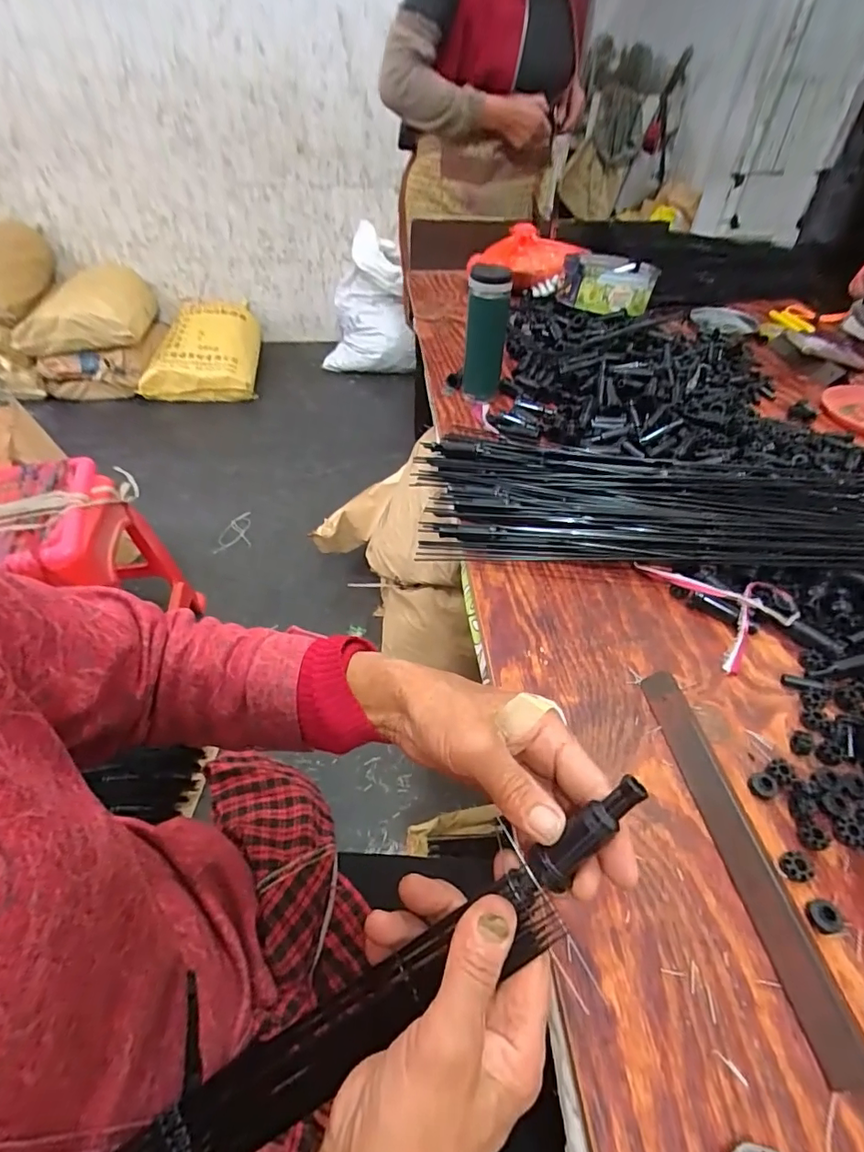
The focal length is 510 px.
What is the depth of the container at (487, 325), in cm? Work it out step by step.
Endpoints: (491, 264), (482, 403)
Physical size ~ 20.3 cm
Size in pixels = sqrt((491 - 482)**2 + (403 - 264)**2) = 139 px
Distance from the camera = focal length * physical size / size in pixels = 510 * 20.3 / 139 = 74.5 cm
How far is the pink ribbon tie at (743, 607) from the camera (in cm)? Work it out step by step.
Endpoints: (636, 563), (732, 674)
Physical size ~ 14.8 cm
Size in pixels = sqrt((732 - 636)**2 + (674 - 563)**2) = 147 px
Distance from the camera = focal length * physical size / size in pixels = 510 * 14.8 / 147 = 51.3 cm
